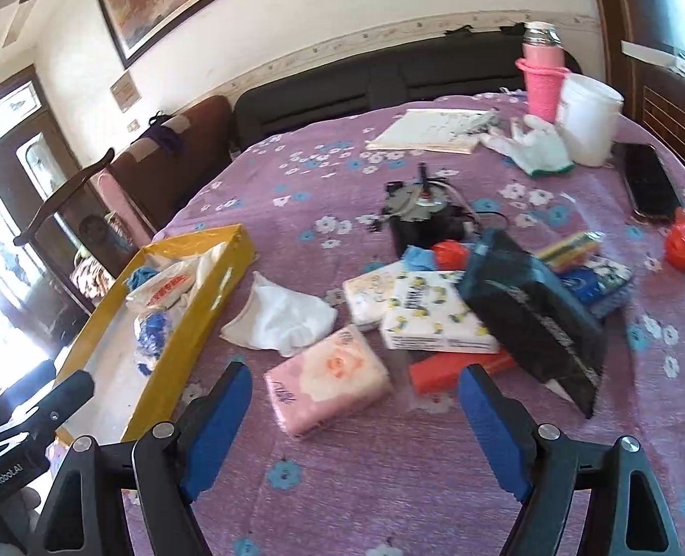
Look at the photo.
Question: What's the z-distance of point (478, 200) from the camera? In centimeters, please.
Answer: Its depth is about 31.5 centimeters.

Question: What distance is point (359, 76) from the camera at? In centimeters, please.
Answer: Looks like 132.2 centimeters.

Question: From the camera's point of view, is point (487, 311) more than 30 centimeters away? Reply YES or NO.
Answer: NO

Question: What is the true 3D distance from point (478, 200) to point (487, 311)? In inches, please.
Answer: I'd say 8.5 inches.

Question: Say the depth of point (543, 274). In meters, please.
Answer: 0.138 meters or so.

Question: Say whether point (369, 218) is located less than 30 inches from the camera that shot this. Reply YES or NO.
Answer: YES

